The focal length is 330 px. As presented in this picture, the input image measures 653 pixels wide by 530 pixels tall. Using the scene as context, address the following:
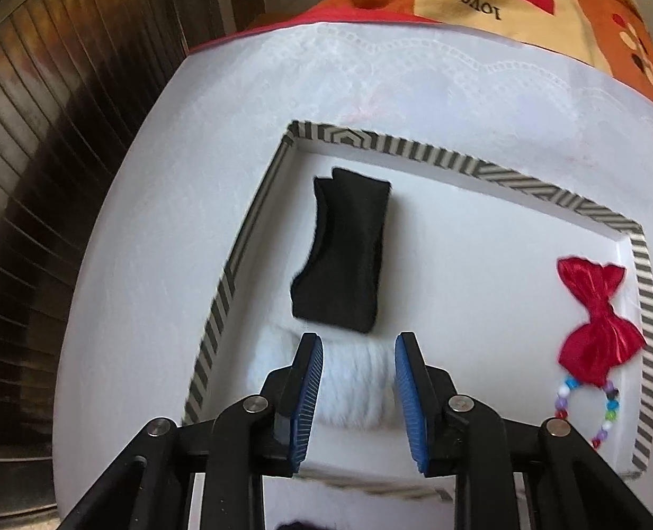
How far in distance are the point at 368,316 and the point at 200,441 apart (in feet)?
0.412

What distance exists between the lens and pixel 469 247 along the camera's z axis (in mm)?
227

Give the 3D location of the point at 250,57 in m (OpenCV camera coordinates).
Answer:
(-0.082, -0.207, 0.275)

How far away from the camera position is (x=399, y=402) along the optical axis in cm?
18.9

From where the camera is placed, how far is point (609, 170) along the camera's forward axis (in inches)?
9.35

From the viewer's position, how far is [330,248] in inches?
7.84

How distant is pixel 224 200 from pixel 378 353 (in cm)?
16.5

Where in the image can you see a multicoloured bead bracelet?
(609, 411)

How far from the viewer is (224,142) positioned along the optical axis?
0.865 ft

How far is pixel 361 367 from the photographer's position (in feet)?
0.529

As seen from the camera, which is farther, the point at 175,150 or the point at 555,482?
the point at 175,150

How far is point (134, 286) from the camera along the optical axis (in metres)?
0.219

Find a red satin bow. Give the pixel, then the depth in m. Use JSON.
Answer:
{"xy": [597, 321], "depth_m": 0.184}

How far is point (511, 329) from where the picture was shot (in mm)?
202

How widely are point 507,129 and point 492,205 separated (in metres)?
0.081

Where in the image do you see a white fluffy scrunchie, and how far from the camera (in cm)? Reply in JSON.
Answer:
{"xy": [354, 388], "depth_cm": 15.6}

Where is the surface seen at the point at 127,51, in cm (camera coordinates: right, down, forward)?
(-27.5, -27.8, 30.5)

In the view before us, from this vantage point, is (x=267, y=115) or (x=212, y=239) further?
(x=267, y=115)

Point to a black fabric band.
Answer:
[346,261]

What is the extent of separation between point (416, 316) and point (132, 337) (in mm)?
204

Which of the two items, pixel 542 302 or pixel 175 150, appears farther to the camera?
pixel 175 150
